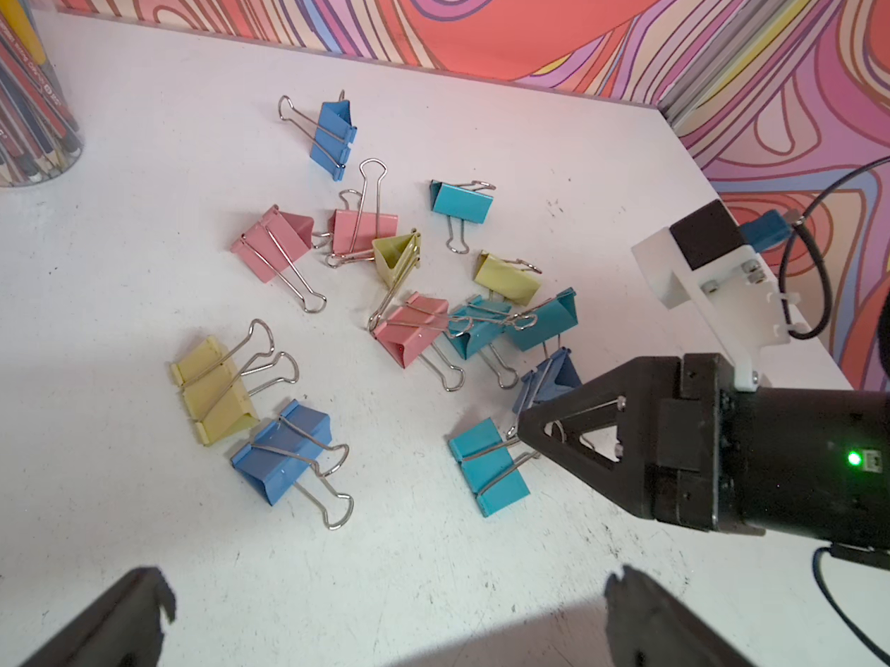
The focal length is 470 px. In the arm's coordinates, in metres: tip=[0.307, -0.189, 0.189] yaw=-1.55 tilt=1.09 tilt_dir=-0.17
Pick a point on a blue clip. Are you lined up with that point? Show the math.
Blue clip: pixel (556, 314)
Going straight down, the gripper lands at: (261, 638)
Gap right in the picture: about 0.179 m
Gap up in the picture: about 0.189 m
Picture right, in the arm's axes = (cos(yaw), sin(yaw)) = (cos(-1.55), sin(-1.55)) = (0.021, -1.000)
Picture up, in the arm's axes = (-sin(yaw), cos(yaw)) = (1.000, 0.021)
Move = gap right * picture right + gap up * picture up = 0.179 * (0.021, -1.000) + 0.189 * (1.000, 0.021) = (0.193, -0.175) m
Goal = tip + move = (0.307, -0.189) + (0.193, -0.175) = (0.500, -0.364) m
Length of the move = sqrt(0.193^2 + (-0.175)^2) = 0.261 m
Lined up (within 0.02 m)? 0.261 >= 0.02, so no
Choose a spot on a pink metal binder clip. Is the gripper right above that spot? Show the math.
Pink metal binder clip: pixel (269, 247)
Going straight down, the gripper lands at: (261, 638)
Gap right in the picture: about -0.028 m
Gap up in the picture: about 0.204 m
Picture right, in the arm's axes = (cos(yaw), sin(yaw)) = (cos(-1.55), sin(-1.55)) = (0.021, -1.000)
Picture up, in the arm's axes = (-sin(yaw), cos(yaw)) = (1.000, 0.021)
Move = gap right * picture right + gap up * picture up = -0.028 * (0.021, -1.000) + 0.204 * (1.000, 0.021) = (0.203, 0.032) m
Goal = tip + move = (0.307, -0.189) + (0.203, 0.032) = (0.510, -0.157) m
Length of the move = sqrt(0.203^2 + 0.032^2) = 0.206 m
Lined up (within 0.02 m)? 0.206 >= 0.02, so no
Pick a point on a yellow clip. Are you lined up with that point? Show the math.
Yellow clip: pixel (508, 279)
Going straight down, the gripper lands at: (261, 638)
Gap right in the picture: about 0.167 m
Gap up in the picture: about 0.240 m
Picture right, in the arm's axes = (cos(yaw), sin(yaw)) = (cos(-1.55), sin(-1.55)) = (0.021, -1.000)
Picture up, in the arm's axes = (-sin(yaw), cos(yaw)) = (1.000, 0.021)
Move = gap right * picture right + gap up * picture up = 0.167 * (0.021, -1.000) + 0.240 * (1.000, 0.021) = (0.244, -0.162) m
Goal = tip + move = (0.307, -0.189) + (0.244, -0.162) = (0.551, -0.351) m
Length of the move = sqrt(0.244^2 + (-0.162)^2) = 0.293 m
Lined up (within 0.02 m)? 0.293 >= 0.02, so no
